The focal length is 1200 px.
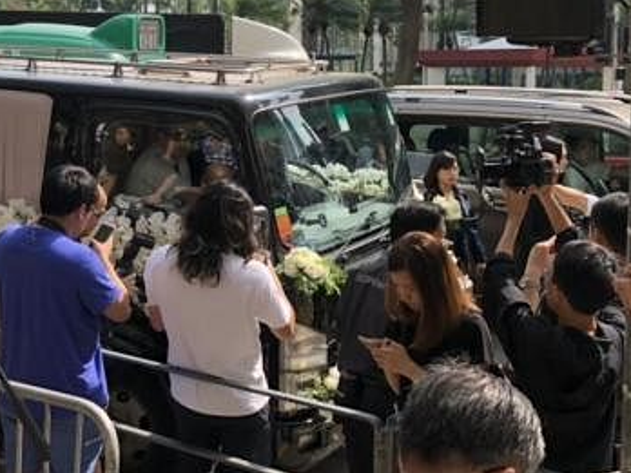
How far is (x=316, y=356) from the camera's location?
6.19m

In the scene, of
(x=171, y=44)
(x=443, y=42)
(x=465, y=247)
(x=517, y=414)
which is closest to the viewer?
(x=517, y=414)

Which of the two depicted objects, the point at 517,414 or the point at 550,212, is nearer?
the point at 517,414

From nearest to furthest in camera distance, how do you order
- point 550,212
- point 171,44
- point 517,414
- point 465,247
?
point 517,414, point 550,212, point 465,247, point 171,44

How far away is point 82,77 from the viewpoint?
6548 millimetres

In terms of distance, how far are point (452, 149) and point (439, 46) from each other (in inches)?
2436

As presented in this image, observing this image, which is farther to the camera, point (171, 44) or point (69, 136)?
point (171, 44)

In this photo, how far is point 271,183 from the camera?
6136mm

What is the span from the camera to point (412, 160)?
1068cm

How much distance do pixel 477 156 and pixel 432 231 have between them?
5.71 m

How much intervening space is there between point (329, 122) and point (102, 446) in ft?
9.75

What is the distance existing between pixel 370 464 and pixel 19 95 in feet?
9.69

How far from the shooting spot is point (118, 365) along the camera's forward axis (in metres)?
6.05

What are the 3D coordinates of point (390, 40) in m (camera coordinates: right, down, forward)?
(4.28, -11.23, 69.36)

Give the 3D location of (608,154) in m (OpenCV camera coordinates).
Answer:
(2.38, -0.68, 10.20)

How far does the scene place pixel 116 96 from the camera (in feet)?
20.8

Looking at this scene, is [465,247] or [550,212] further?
[465,247]

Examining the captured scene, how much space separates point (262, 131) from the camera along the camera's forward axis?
616 centimetres

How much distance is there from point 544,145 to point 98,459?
3329 mm

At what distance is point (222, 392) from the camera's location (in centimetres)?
495

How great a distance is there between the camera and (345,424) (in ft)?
16.9

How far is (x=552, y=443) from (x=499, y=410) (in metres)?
2.23

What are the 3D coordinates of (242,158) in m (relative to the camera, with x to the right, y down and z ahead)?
(-0.37, -0.40, 6.09)
